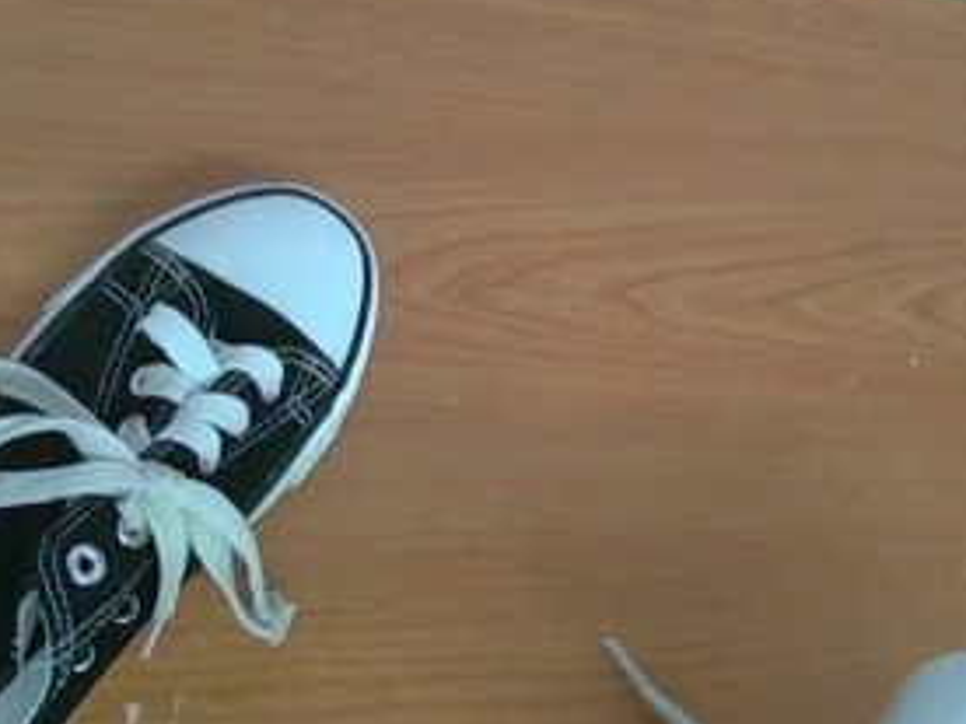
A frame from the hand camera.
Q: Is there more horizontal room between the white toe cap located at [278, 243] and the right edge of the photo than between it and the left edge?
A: yes
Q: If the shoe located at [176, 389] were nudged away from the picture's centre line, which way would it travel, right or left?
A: left
